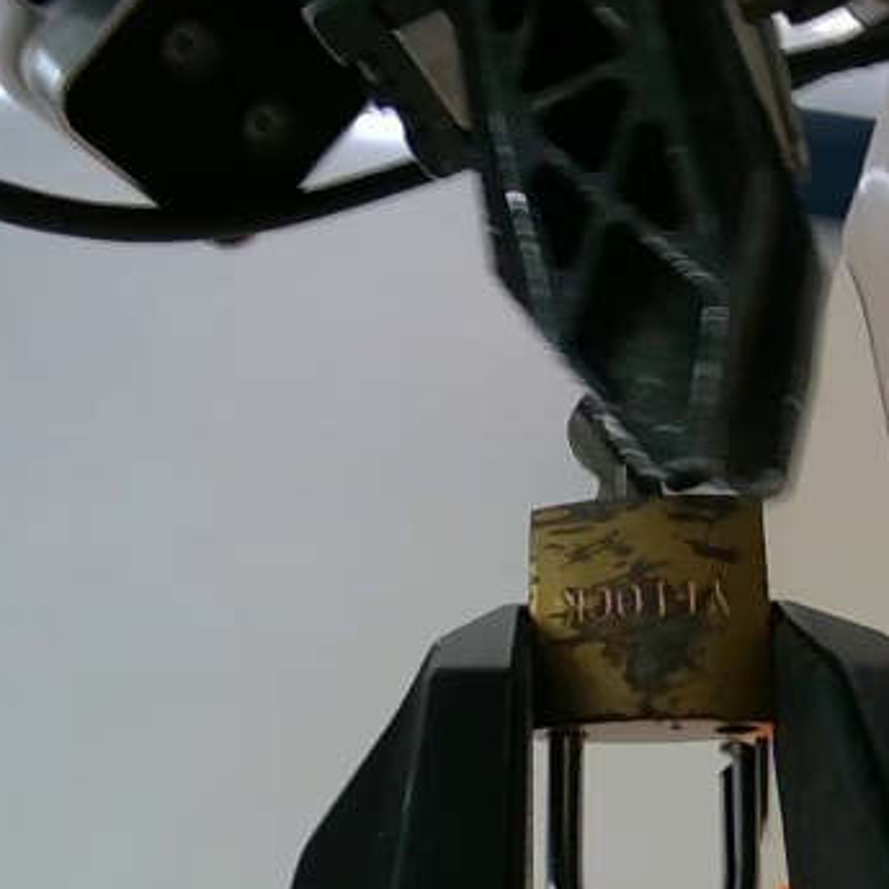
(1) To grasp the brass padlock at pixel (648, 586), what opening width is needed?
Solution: 0.023 meters
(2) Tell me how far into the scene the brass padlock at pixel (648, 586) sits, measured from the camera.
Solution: 0.097 meters
